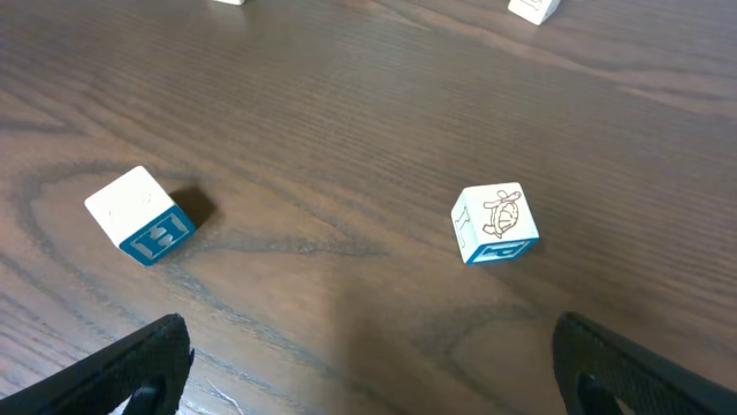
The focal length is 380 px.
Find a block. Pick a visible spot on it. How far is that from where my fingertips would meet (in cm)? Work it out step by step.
Where the fingertips would meet: at (364, 343), depth ≈ 9.5 cm
Block: at (146, 225), depth ≈ 16.7 cm
Ahead = object depth − fingertip depth = 16.7 − 9.5 = 7.2 cm
Right of the fingertips ≈ -9.8 cm
Down from the fingertips ≈ -2.6 cm
Straight-line distance = √(ahead² + right² + down²) = √(7.2² + (-9.8)² + (-2.6)²) = 12.4 cm
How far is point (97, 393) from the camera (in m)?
0.070
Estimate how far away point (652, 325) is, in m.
0.184
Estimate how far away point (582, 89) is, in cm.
25.7
